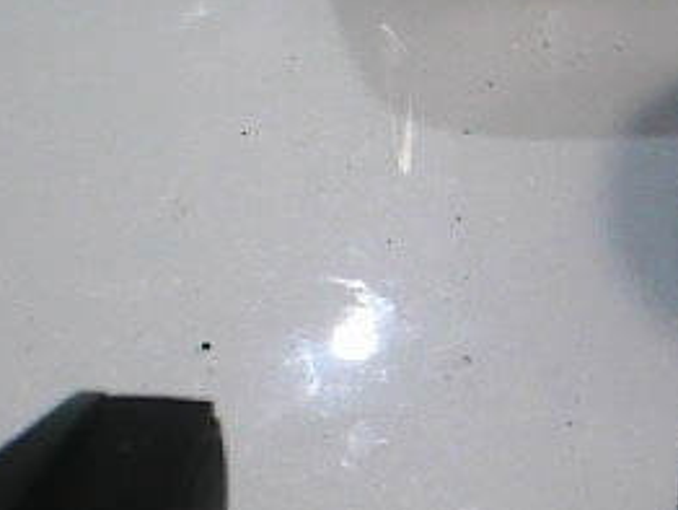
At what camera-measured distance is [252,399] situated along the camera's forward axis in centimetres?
37.5

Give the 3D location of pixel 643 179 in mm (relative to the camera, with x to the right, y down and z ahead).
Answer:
(100, -25, 410)

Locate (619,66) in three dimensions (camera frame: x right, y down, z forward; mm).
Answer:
(99, -67, 440)

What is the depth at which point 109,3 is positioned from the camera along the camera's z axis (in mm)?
476

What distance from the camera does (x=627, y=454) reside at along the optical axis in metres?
0.354

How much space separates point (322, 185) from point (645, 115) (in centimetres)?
11.3

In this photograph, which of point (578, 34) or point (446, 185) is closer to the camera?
point (446, 185)

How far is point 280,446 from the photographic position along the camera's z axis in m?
0.365

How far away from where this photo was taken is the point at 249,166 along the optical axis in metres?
0.426

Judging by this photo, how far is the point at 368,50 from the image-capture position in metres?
0.453

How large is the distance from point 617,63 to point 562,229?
3.00 inches

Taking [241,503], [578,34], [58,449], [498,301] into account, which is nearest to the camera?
[58,449]

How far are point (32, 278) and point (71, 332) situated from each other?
2.5cm

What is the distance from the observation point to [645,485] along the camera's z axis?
348 millimetres

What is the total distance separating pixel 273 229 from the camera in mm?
410

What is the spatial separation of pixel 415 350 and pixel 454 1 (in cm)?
15.0

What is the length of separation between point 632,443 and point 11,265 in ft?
0.652

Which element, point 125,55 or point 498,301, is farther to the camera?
point 125,55

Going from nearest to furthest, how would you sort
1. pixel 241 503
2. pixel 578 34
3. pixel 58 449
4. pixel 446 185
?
pixel 58 449
pixel 241 503
pixel 446 185
pixel 578 34

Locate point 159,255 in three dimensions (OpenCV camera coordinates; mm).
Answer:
(-56, 0, 408)

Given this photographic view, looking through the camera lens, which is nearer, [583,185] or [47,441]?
[47,441]

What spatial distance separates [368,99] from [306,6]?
0.053 metres

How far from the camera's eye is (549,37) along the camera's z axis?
45.0 centimetres
